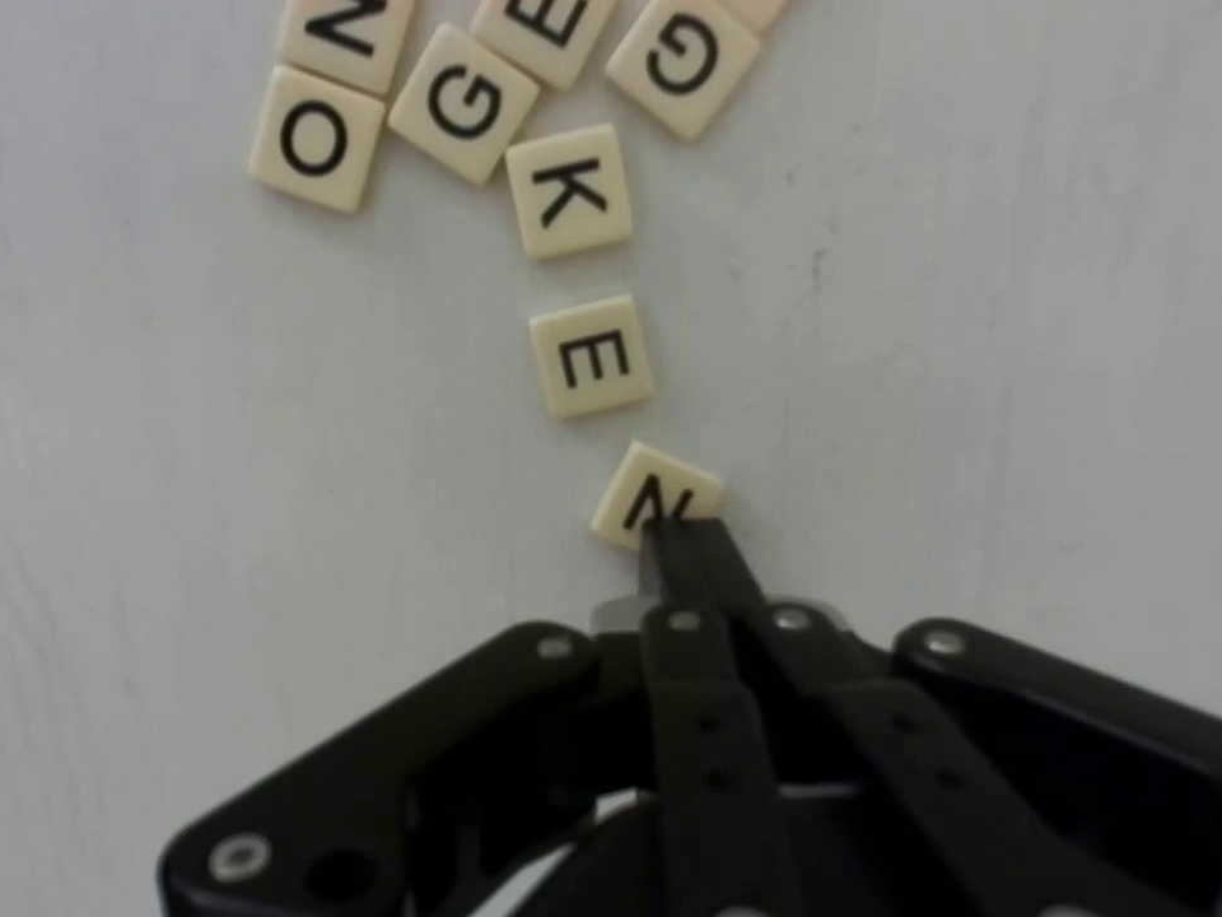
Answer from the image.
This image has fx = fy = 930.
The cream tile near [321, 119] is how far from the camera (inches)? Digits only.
6.0
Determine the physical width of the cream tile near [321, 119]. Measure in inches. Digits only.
0.8
